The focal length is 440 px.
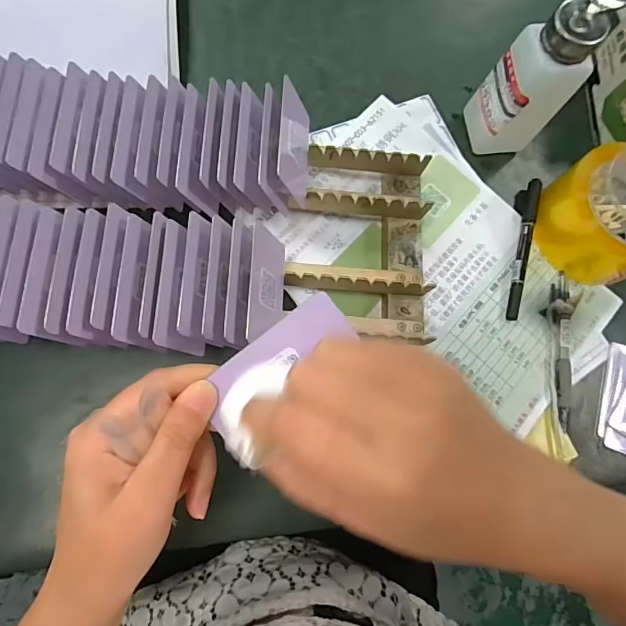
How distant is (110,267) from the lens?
28.4cm

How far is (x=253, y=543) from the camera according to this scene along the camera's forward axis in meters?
0.426

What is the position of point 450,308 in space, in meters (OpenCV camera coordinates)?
(0.119, -0.004, 0.392)

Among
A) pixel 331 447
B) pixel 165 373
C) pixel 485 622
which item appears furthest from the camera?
pixel 485 622

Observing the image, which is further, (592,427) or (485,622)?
(485,622)

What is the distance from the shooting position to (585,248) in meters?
0.389

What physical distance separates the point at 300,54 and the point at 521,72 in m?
0.202

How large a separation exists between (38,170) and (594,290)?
1.526 feet

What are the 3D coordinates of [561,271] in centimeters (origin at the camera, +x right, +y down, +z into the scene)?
(22.2, -3.7, 40.7)

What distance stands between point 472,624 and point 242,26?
122.9 centimetres

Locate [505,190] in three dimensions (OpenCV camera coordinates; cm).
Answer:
(18.3, -11.7, 43.2)

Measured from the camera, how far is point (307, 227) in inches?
15.25

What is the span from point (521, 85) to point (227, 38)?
0.882 ft

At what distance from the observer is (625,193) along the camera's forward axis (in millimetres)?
404

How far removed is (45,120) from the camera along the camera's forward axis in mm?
296

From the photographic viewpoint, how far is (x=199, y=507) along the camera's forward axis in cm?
21.9

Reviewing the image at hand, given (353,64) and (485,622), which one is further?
(485,622)

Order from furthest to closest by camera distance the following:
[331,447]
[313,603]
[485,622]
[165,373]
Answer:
[485,622], [313,603], [165,373], [331,447]

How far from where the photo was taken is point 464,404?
182mm

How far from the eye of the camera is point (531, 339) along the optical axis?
15.55 inches

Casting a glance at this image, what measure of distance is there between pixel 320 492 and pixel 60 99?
310mm

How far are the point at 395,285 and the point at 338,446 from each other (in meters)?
0.211

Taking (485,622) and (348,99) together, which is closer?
(348,99)
